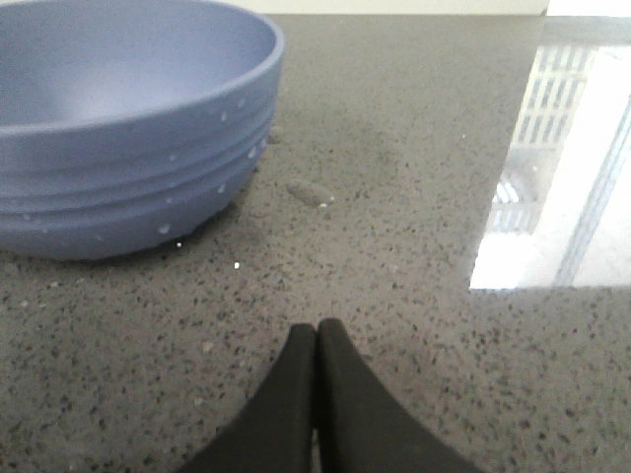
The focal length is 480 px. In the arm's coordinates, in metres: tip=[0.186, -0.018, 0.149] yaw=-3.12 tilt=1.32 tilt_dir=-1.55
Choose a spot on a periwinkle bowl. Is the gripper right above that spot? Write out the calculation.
Periwinkle bowl: pixel (119, 129)
Going straight down, the gripper lands at: (323, 433)
Gap right in the image ≈ -0.049 m
Gap up in the image ≈ 0.035 m
Image right, in the arm's axes = (cos(yaw), sin(yaw)) = (cos(-3.12), sin(-3.12)) = (-1.000, -0.022)
Image up, in the arm's axes = (-sin(yaw), cos(yaw)) = (0.022, -1.000)
Move = gap right × image right + gap up × image up = -0.049 × (-1.000, -0.022) + 0.035 × (0.022, -1.000) = (0.050, -0.034) m
Target = tip + move = (0.186, -0.018) + (0.050, -0.034) = (0.236, -0.052) m
Distance to move = √(0.050² + (-0.034)²) = 0.060 m
Lined up (within 0.02 m)? 0.060 ≥ 0.02, so no
